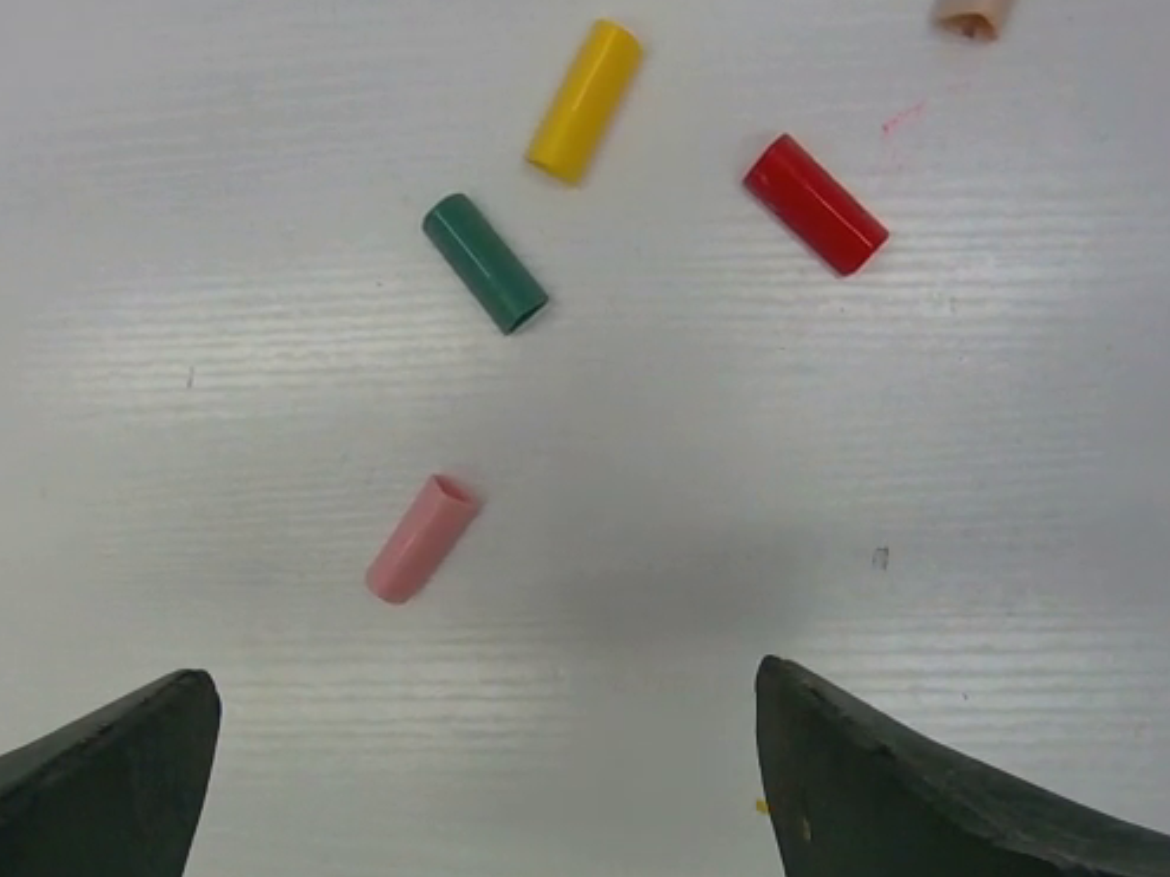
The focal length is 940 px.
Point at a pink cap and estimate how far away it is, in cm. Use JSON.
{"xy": [445, 507], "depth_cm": 21.0}
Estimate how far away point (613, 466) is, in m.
0.209
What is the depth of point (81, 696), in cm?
24.3
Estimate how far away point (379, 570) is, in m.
0.218
